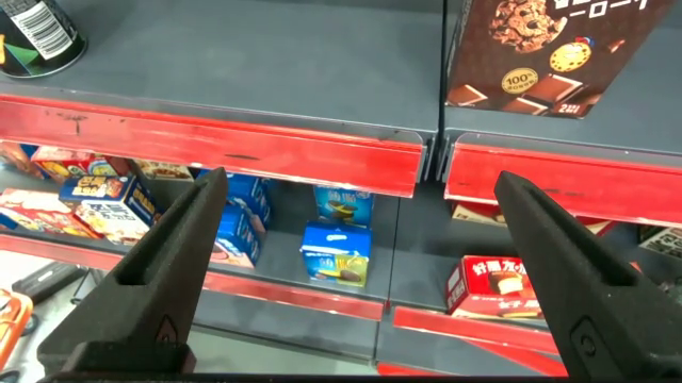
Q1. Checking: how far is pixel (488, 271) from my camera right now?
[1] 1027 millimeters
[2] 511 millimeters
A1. 2

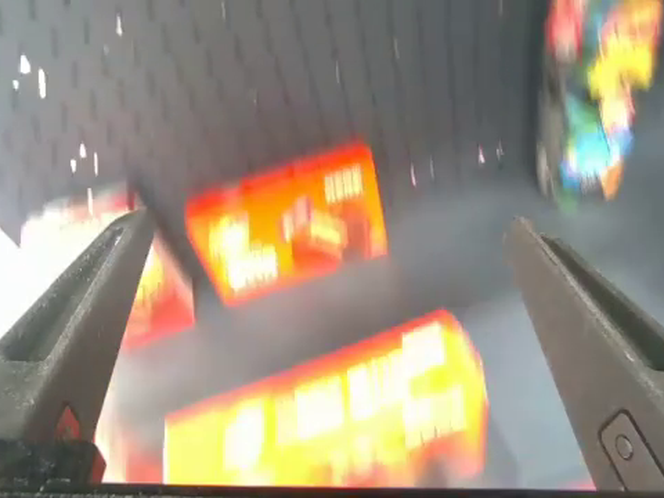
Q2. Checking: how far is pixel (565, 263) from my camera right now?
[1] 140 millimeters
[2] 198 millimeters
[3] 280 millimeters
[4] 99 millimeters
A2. 4

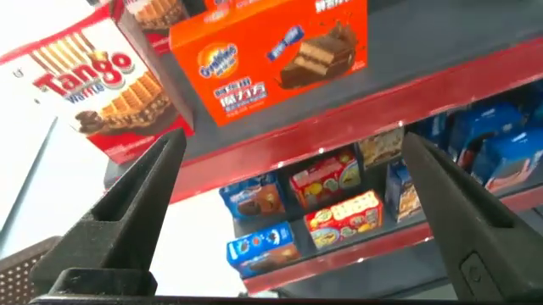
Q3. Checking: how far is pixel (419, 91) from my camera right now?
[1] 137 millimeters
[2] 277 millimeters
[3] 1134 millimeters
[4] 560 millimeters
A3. 2

